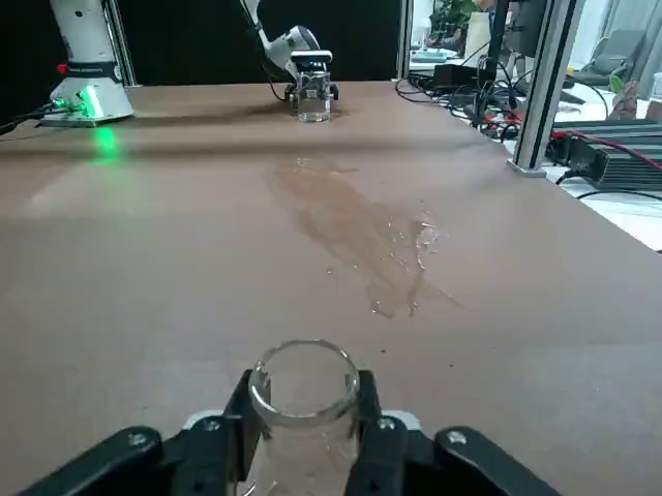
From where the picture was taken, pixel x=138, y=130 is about 1.02 meters away.
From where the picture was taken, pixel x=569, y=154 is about 0.75 meters away.
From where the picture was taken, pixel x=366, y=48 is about 1.70 meters away.
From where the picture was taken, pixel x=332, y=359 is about 0.15 meters away.
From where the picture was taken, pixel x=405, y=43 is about 1.70 meters away.
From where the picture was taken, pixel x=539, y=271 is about 0.45 meters away.
